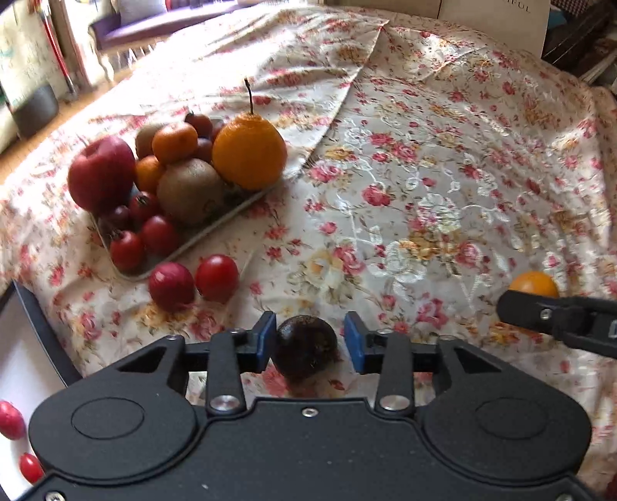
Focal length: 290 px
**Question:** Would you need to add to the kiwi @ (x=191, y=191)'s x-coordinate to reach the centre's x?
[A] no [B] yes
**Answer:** [B]

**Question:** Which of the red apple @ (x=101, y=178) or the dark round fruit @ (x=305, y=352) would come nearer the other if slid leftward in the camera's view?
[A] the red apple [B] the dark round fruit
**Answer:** [B]

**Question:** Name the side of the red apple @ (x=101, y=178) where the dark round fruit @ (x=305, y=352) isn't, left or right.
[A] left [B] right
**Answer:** [A]

